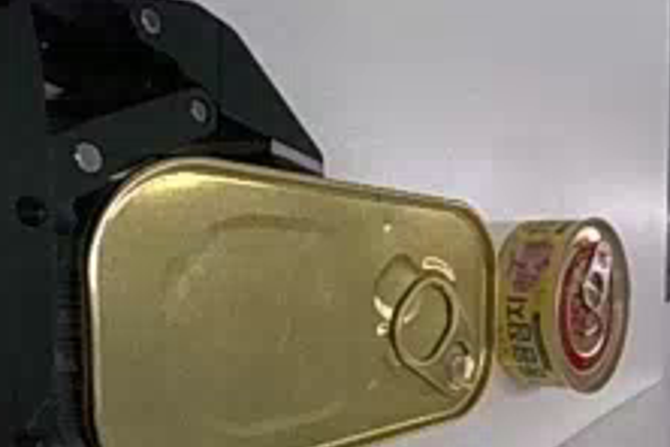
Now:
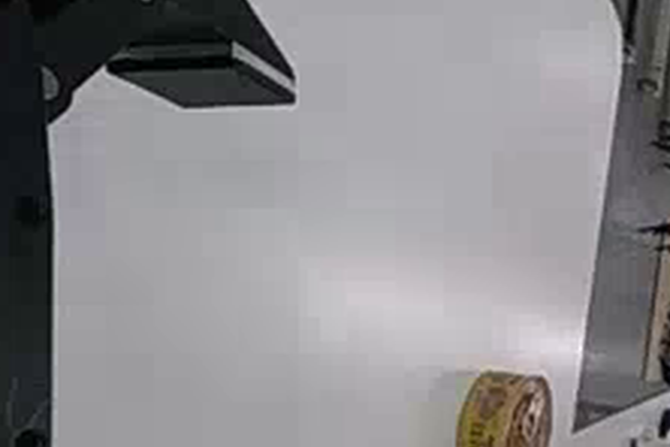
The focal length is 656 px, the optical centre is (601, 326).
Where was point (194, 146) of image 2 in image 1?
out of view
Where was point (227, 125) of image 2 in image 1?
out of view
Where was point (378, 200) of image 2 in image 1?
out of view
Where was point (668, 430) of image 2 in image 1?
out of view
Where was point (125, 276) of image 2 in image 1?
out of view
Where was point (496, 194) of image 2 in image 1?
out of view
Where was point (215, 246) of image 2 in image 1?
out of view
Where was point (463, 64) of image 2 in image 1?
out of view
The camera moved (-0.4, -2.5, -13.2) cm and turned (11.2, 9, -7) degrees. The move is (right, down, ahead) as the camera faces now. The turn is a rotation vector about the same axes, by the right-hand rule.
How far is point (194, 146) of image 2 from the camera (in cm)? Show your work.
In image 1: out of view, so can't triangulate
Depth by eye ≈ 22.4 cm
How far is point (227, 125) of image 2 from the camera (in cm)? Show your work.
In image 1: out of view, so can't triangulate
Depth by eye ≈ 23.7 cm
